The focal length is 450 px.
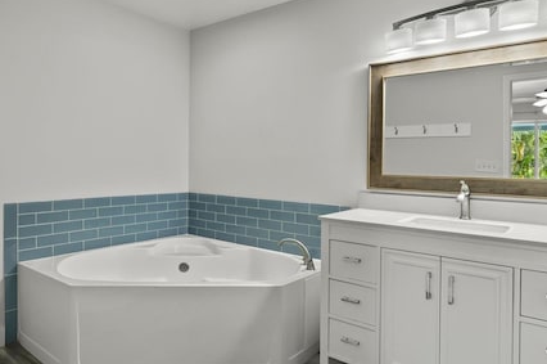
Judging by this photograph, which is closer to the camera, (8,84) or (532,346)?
(532,346)

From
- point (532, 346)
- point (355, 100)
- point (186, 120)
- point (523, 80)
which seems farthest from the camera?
point (186, 120)

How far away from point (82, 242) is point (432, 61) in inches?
104

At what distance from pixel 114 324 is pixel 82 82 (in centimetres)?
173

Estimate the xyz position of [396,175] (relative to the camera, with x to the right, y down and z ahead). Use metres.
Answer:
(0.76, -0.04, 2.92)

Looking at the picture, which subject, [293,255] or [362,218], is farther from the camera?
[293,255]

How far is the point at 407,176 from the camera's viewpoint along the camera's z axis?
114 inches

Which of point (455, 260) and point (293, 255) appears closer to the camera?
point (455, 260)

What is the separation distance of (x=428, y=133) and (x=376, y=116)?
13.1 inches

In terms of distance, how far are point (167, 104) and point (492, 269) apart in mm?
2743

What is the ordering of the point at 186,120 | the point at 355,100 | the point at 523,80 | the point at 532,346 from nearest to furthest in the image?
the point at 532,346 < the point at 523,80 < the point at 355,100 < the point at 186,120

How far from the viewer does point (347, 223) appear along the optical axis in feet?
8.10

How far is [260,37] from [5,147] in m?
2.01

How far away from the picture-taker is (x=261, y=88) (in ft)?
11.6

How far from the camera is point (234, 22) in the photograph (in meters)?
3.66

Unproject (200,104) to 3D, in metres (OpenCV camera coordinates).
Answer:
(-0.65, -0.69, 3.95)

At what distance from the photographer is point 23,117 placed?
2783 mm

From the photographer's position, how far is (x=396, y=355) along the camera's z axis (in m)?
2.37

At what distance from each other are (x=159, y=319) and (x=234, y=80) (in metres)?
2.03

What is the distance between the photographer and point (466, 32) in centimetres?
257

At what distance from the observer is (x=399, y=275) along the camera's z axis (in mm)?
2343

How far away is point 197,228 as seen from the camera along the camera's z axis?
4000mm

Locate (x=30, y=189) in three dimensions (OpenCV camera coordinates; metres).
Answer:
(-1.62, 0.05, 2.86)
